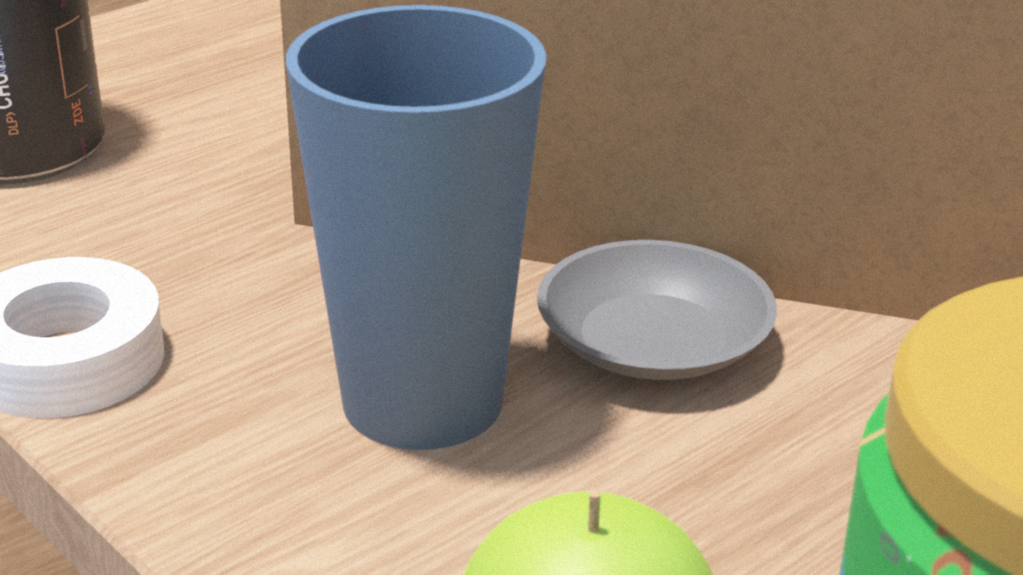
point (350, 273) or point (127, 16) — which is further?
point (127, 16)

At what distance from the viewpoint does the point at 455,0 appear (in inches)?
20.62

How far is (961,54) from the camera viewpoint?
488mm

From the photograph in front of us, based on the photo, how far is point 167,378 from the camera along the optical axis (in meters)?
0.504

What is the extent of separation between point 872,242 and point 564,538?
0.211 metres

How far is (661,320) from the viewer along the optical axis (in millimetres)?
528

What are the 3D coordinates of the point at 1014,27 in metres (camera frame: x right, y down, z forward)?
(0.147, -0.076, 0.479)

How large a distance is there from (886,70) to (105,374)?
0.824ft

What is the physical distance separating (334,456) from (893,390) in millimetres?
228

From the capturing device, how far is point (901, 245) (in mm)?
525

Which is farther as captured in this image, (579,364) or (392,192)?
(579,364)

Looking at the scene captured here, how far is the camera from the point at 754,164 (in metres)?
0.525

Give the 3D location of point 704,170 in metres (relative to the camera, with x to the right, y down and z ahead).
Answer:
(0.062, -0.038, 0.531)

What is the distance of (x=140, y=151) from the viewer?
63.2cm

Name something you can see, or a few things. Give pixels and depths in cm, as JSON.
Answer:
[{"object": "cup", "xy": [418, 208], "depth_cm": 42.4}]

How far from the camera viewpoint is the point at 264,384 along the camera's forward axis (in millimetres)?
502

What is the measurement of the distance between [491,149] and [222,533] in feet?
0.418

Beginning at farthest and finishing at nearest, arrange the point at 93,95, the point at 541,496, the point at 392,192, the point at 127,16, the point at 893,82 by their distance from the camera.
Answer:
the point at 127,16
the point at 93,95
the point at 893,82
the point at 541,496
the point at 392,192
